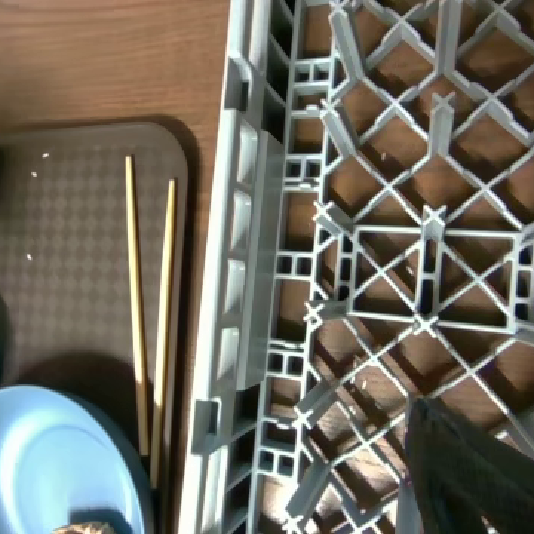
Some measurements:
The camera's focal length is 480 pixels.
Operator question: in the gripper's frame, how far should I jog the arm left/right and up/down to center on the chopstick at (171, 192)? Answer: 27 millimetres to the left; 32 millimetres down
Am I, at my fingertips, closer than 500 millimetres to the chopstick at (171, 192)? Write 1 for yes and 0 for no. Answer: 1
